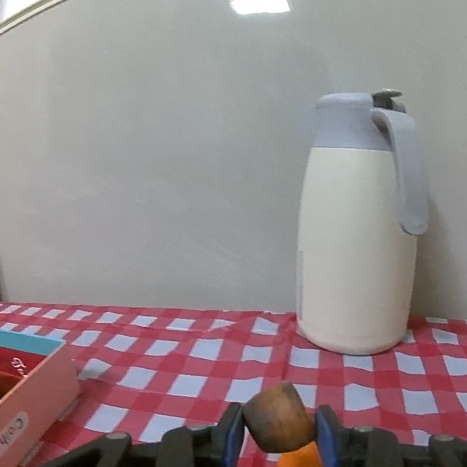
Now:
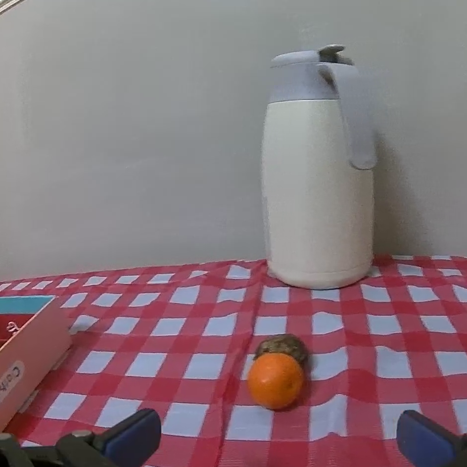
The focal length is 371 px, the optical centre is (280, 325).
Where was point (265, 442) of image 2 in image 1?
out of view
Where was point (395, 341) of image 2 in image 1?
[430, 423]
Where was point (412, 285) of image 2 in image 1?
[448, 355]
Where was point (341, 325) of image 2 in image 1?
[374, 401]
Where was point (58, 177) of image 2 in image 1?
[78, 201]
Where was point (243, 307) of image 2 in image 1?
[269, 371]
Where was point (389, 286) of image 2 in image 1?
[423, 355]
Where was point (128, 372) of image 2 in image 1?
[141, 436]
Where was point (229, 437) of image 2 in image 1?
out of view
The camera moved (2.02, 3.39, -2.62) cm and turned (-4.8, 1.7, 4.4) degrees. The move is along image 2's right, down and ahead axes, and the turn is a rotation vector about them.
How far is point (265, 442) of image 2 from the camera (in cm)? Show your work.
Match in image 1: out of view, so can't triangulate
Depth by eye ≈ 23.4 cm
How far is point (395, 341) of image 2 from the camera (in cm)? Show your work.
Match in image 1: (430, 423)
Lens distortion: too large to triangulate
Depth by eye ≈ 31.9 cm
